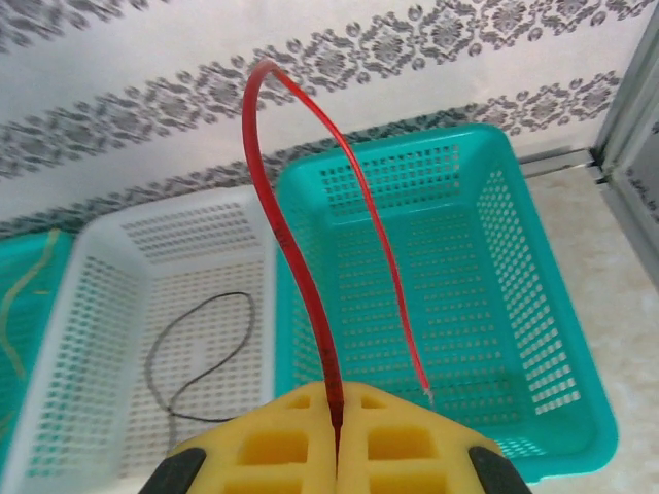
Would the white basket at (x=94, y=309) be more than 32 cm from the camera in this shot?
yep
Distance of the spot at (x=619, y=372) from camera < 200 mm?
nope
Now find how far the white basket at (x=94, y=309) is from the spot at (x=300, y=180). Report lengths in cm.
30.0 cm
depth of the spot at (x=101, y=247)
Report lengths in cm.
52.3 cm
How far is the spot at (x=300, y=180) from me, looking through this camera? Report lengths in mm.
493 mm
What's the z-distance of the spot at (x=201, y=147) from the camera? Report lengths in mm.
496 mm
